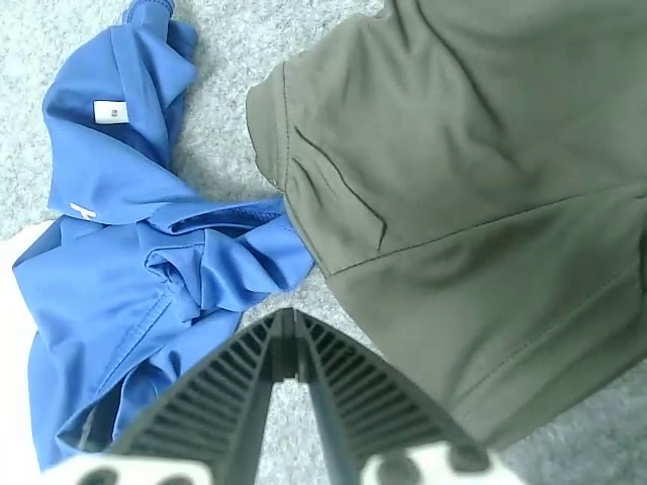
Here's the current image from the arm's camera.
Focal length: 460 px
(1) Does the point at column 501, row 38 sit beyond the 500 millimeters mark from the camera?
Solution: no
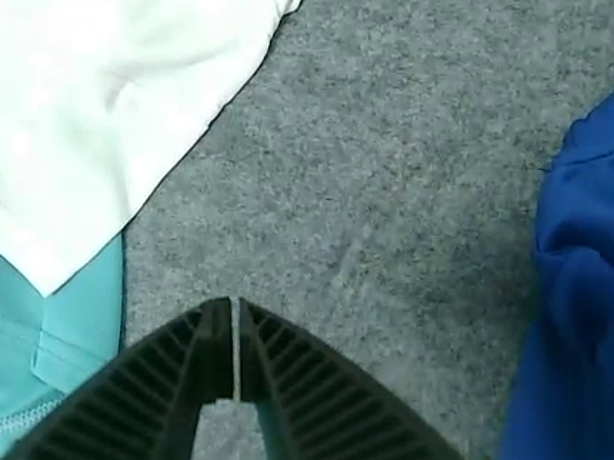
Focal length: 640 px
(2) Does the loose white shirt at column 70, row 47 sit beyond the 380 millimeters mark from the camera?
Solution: no
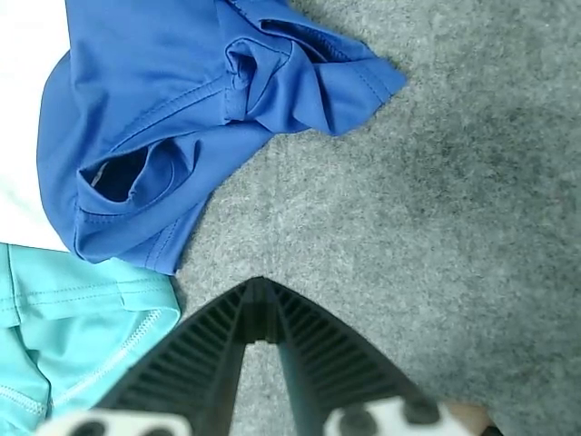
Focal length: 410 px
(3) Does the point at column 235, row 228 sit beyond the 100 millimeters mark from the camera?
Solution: yes
